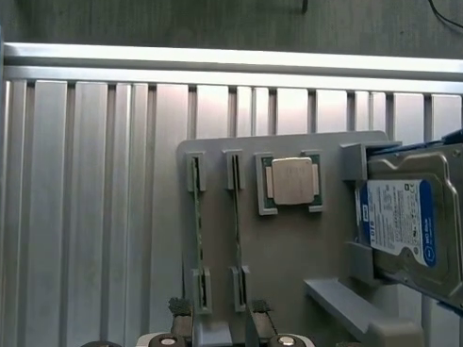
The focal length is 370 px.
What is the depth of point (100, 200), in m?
0.361
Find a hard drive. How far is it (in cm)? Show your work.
Position in the image: (430, 224)
Edge pixels: (429, 143), (429, 295)
Apparent span = 295 - 143 = 152 px
Actual span ≈ 10.4 cm
Depth = focal length × actual span / apparent span = 370 × 10.4 / 152 = 25.3 cm
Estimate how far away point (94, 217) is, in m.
0.360
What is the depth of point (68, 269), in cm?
35.7
